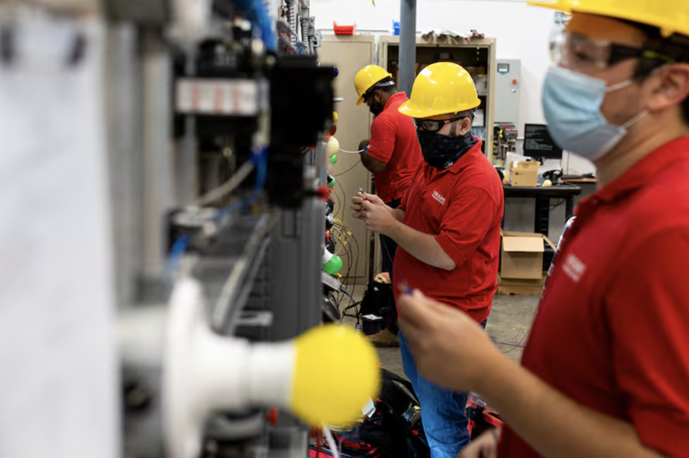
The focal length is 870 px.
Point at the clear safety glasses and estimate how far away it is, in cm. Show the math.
Pixel: (594, 52)
Endpoints: (550, 48), (673, 59)
Size in pixels = sqrt((673 - 550)^2 + (59 - 48)^2) = 123 px
Real size: about 17.9 cm
Distance = focal length * real size / size in pixels = 870 * 17.9 / 123 = 126.6 cm
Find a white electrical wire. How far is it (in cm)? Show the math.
Pixel: (226, 186)
Endpoints: (198, 206), (253, 166)
Size in pixels = sqrt((253 - 198)^2 + (206 - 166)^2) = 68 px
Real size: about 7.9 cm
Distance = focal length * real size / size in pixels = 870 * 7.9 / 68 = 101.1 cm
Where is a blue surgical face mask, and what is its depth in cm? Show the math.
Pixel: (581, 114)
Endpoints: (548, 71), (610, 149)
Size in pixels = sqrt((610 - 548)^2 + (149 - 71)^2) = 100 px
Real size: about 14.8 cm
Distance = focal length * real size / size in pixels = 870 * 14.8 / 100 = 128.8 cm
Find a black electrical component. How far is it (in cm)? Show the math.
Pixel: (295, 123)
Endpoints: (281, 206), (306, 57)
Size in pixels = sqrt((306 - 281)^2 + (206 - 57)^2) = 151 px
Real size: about 17.6 cm
Distance = focal length * real size / size in pixels = 870 * 17.6 / 151 = 101.4 cm
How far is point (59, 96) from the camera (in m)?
0.69
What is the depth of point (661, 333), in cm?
104.4
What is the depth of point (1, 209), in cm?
65.2
